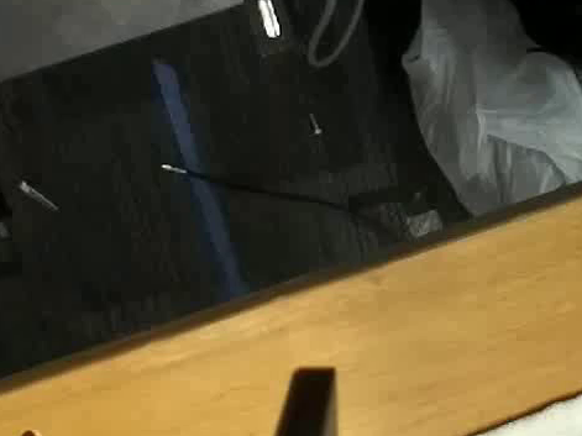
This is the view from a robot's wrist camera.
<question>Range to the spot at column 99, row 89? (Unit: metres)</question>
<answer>Roughly 1.266 m</answer>
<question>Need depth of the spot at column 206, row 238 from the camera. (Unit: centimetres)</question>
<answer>Roughly 131.8 cm</answer>
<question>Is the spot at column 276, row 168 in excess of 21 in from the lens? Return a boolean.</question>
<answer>True</answer>
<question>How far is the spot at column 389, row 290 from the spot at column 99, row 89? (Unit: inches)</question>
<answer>Roughly 36.3 in</answer>
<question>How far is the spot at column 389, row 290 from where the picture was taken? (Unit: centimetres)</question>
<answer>Roughly 41.5 cm</answer>
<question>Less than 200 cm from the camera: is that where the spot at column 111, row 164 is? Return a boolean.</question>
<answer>True</answer>
